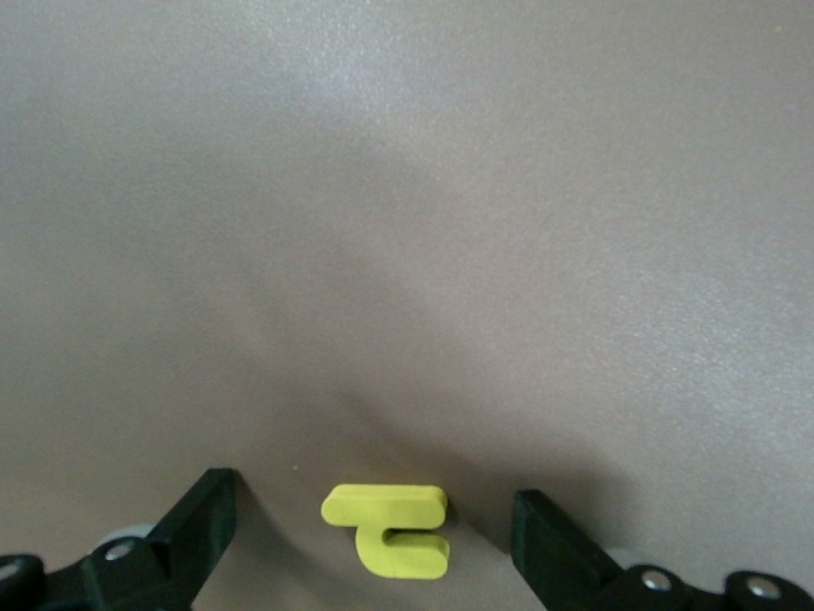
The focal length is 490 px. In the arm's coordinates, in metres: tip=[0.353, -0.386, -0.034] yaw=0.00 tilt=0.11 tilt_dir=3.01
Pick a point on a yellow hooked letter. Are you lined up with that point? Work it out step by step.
Yellow hooked letter: pixel (388, 530)
Going straight down, the gripper lands at: (380, 497)
Offset right in the image ~ 0.007 m
Offset up in the image ~ 0.005 m (measured in the arm's xy plane; from this camera angle, the point appears below the landing spot)
Image right, in the arm's axes = (cos(yaw), sin(yaw)) = (cos(0.00), sin(0.00)) = (1.000, 0.000)
Image up, in the arm's axes = (-sin(yaw), cos(yaw)) = (0.000, 1.000)
Move = offset right * image right + offset up * image up = 0.007 * (1.000, 0.000) + 0.005 * (0.000, 1.000) = (0.007, 0.005) m
New position = tip + move = (0.353, -0.386) + (0.007, 0.005) = (0.360, -0.381) m
Distance to move = sqrt(0.007**2 + 0.005**2) = 0.009 m
Lined up (within 0.02 m)? 0.009 < 0.02, so yes
